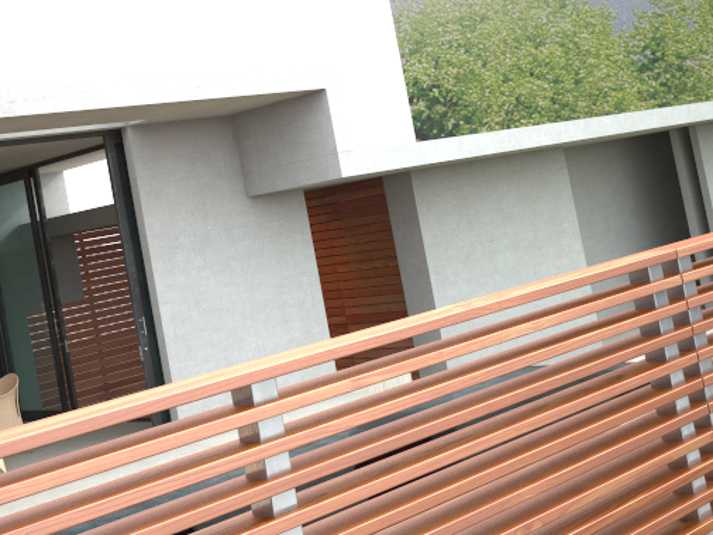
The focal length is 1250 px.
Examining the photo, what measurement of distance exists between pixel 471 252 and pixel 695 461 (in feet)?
39.6

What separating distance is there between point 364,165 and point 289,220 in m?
1.58

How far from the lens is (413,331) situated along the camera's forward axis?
330 centimetres

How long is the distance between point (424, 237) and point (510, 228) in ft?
5.70

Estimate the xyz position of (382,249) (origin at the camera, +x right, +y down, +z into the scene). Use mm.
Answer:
(332, -239, 16479)

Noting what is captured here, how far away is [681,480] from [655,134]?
756 inches

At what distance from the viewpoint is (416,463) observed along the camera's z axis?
3.27 meters

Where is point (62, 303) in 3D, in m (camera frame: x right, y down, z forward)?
(-4.14, 0.52, 17.40)

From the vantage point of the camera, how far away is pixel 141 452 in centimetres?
266

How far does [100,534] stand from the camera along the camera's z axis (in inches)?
105

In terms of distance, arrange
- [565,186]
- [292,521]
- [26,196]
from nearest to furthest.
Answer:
[292,521]
[26,196]
[565,186]

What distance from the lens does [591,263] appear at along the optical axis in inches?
816

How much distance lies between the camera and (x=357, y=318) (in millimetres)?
17002

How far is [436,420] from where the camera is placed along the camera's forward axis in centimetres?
334

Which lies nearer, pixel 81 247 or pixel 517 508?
pixel 517 508

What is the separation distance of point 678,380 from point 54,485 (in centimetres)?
239

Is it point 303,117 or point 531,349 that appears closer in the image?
point 531,349

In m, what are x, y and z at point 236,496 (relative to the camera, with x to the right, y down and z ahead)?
(-0.27, 0.51, 2.83)

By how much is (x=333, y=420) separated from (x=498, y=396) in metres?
0.65

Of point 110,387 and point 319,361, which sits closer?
point 319,361

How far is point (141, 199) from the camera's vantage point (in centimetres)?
1261

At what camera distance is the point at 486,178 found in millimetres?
16667

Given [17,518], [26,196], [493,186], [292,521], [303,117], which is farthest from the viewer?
[493,186]
